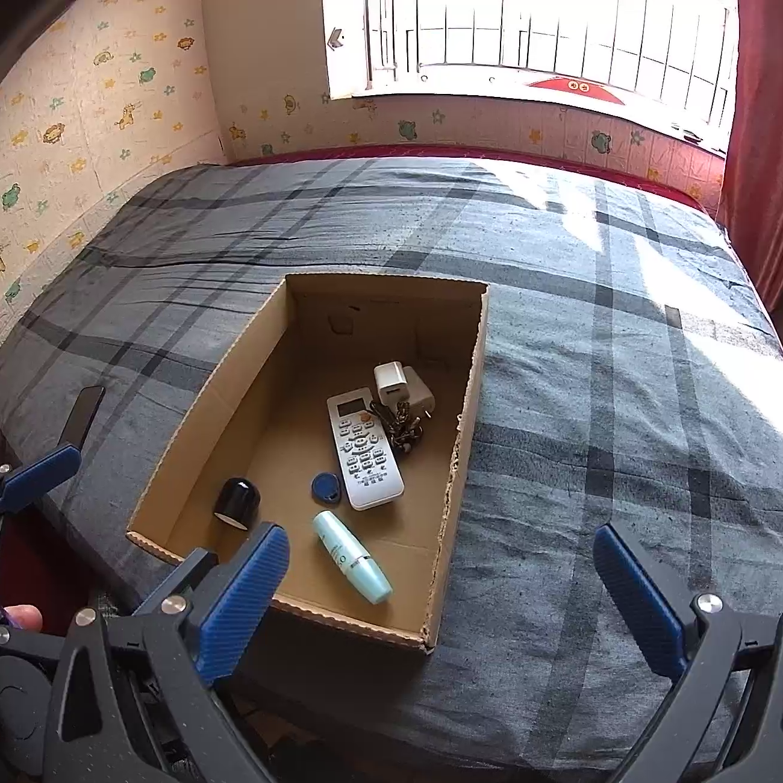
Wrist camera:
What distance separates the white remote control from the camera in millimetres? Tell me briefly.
Maybe 304 millimetres.
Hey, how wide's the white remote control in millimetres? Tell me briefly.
Something like 47 millimetres.
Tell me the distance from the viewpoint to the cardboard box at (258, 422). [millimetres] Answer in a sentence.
The cardboard box at (258, 422) sits about 344 millimetres away.
